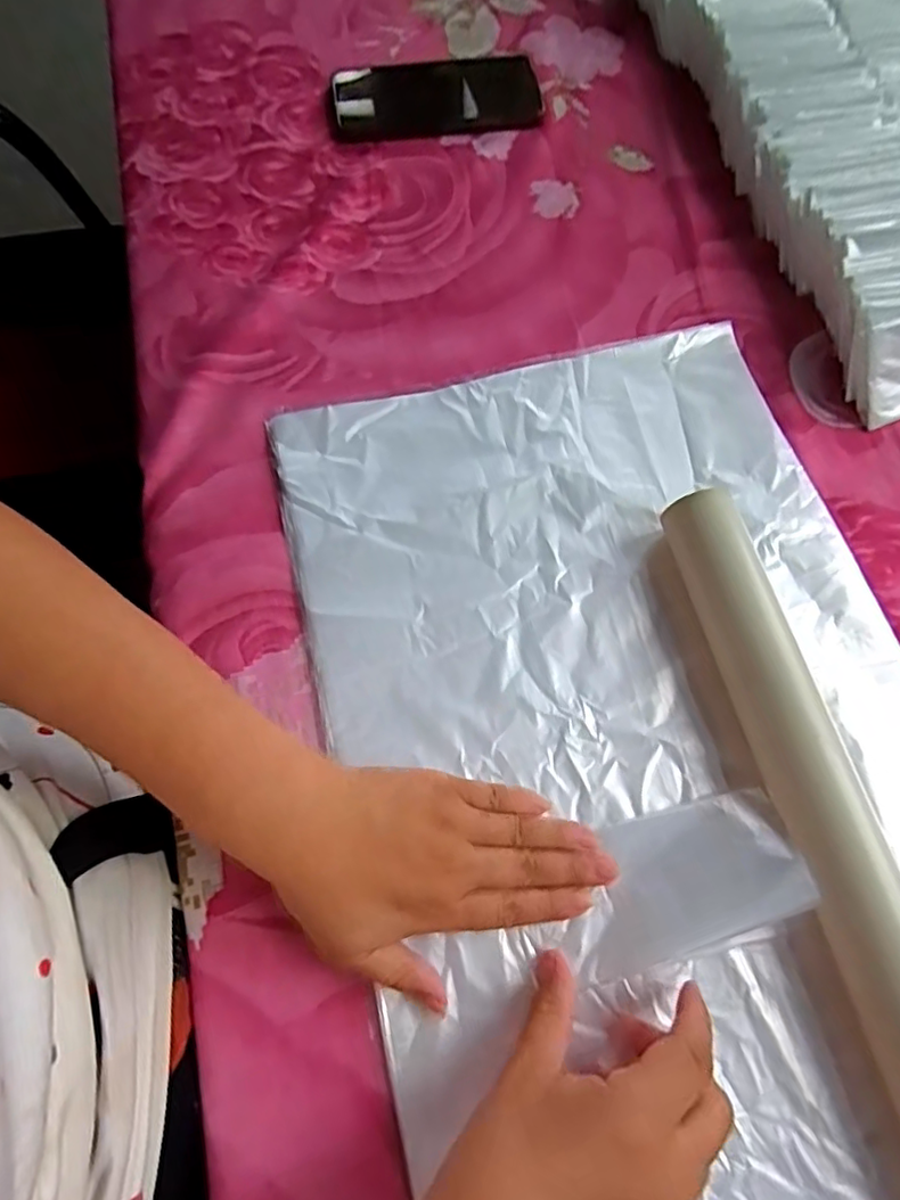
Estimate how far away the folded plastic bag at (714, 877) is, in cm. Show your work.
Opposite edges: (581, 969), (818, 893)
True span parallel to the image plane ~ 11.5 cm
Apparent span = sqrt((818 - 581)**2 + (969 - 893)**2) = 249 px
Focal length ~ 640 px
Depth = focal length * true span / apparent span = 640 * 11.5 / 249 = 29.6 cm
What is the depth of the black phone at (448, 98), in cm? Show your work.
Opposite edges: (328, 107), (540, 90)
True span parallel to the image plane ~ 16.8 cm
Apparent span = sqrt((540 - 328)**2 + (107 - 90)**2) = 213 px
Depth = focal length * true span / apparent span = 640 * 16.8 / 213 = 50.5 cm
